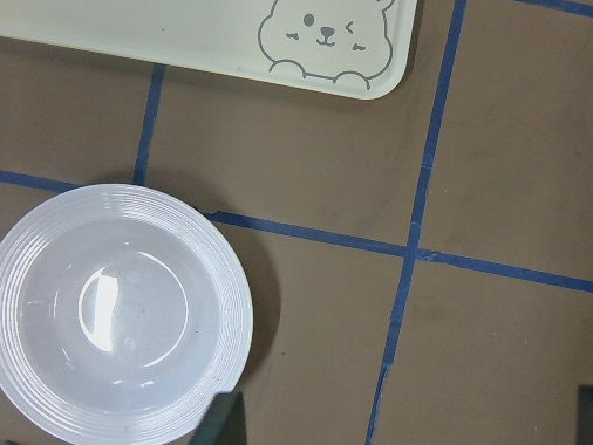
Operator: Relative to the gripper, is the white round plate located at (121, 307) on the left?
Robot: Yes.
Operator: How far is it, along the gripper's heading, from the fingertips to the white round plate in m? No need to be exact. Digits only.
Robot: 0.31
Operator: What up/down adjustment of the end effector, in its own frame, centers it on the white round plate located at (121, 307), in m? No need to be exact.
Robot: 0.06 down
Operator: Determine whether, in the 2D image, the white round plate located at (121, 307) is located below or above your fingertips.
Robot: Above.
